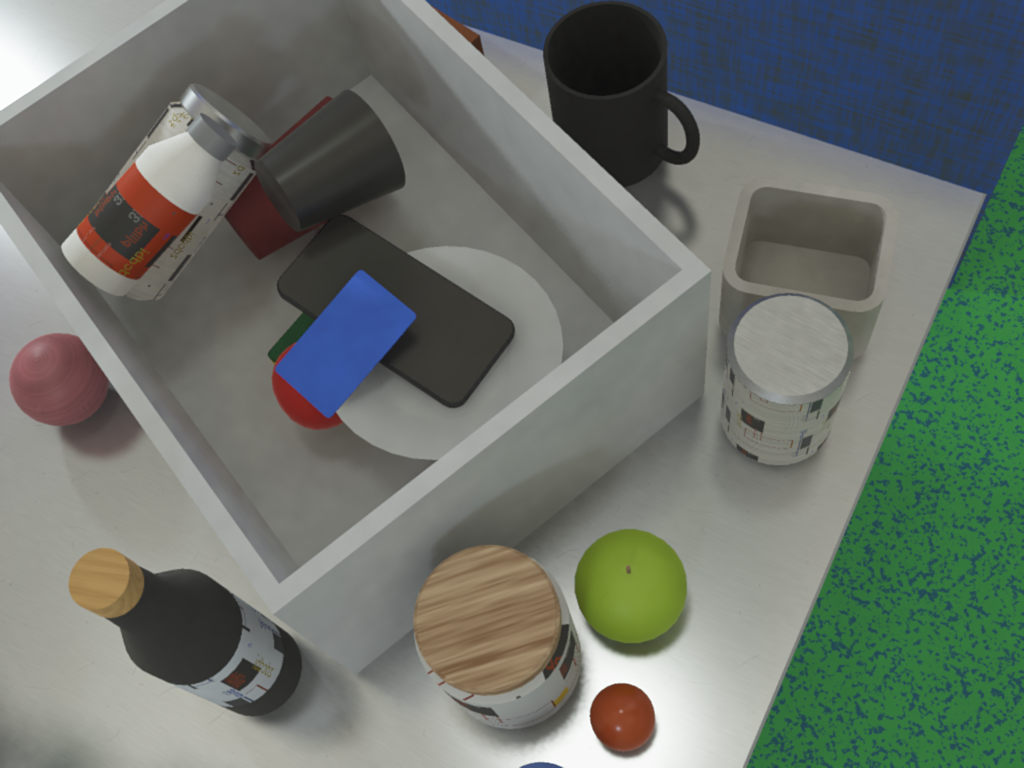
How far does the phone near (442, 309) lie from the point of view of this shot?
75 centimeters
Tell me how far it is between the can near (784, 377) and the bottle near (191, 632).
36 centimeters
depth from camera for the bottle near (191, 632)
60 centimeters
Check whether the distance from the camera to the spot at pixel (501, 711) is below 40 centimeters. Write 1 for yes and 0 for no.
0
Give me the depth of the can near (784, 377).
67 centimeters
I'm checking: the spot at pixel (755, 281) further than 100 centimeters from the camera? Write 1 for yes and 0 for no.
0
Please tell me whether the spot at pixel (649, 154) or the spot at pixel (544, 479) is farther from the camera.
the spot at pixel (649, 154)
